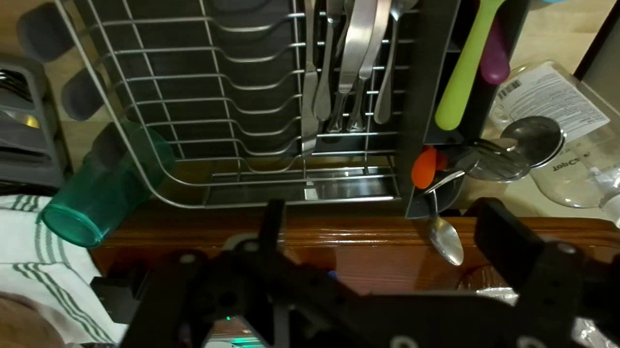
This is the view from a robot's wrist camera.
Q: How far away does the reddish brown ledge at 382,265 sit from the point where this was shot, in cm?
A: About 48.7 centimeters from the camera.
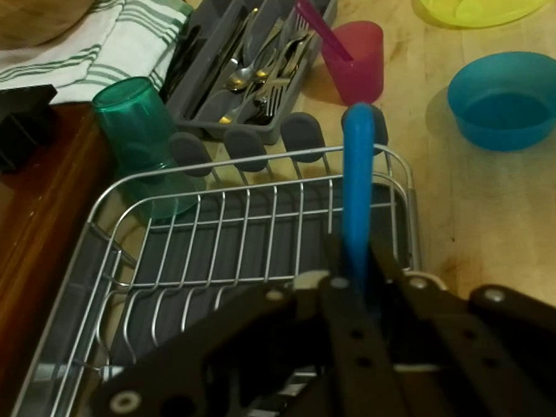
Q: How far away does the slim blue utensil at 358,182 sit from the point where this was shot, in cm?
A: About 14.8 centimeters from the camera.
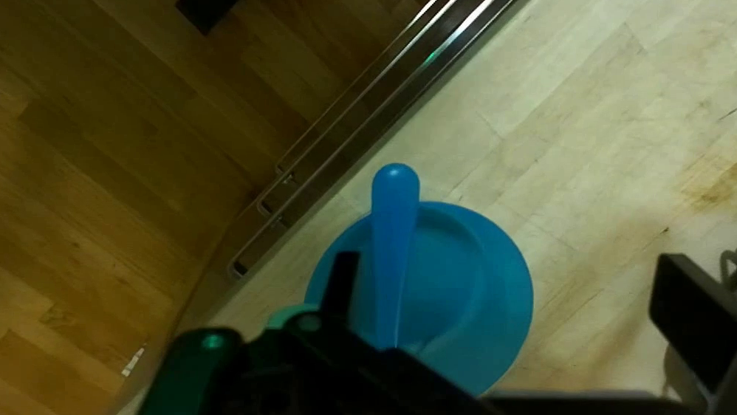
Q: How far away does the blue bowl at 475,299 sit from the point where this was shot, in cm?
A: About 30.1 centimeters from the camera.
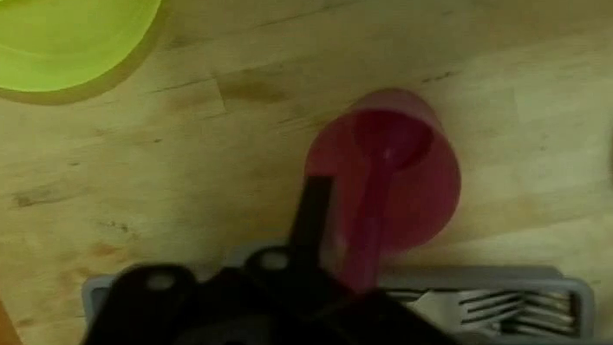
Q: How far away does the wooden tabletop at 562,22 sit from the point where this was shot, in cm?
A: About 34.1 centimeters from the camera.
